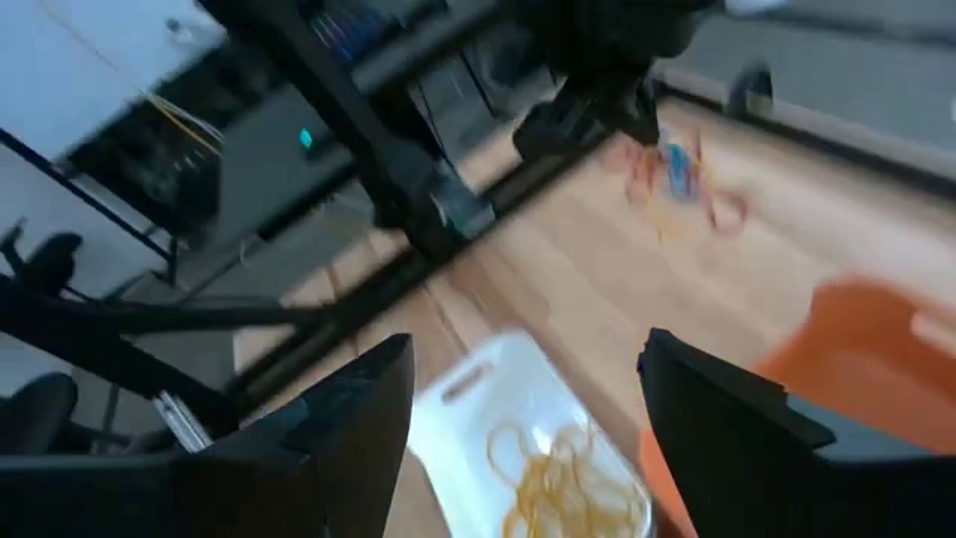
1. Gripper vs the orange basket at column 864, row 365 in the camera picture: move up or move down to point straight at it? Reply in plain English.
Down, in the camera frame.
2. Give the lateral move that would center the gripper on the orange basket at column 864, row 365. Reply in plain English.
That's 10.5 in right.
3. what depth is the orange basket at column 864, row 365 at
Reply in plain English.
It's 14.1 in away.
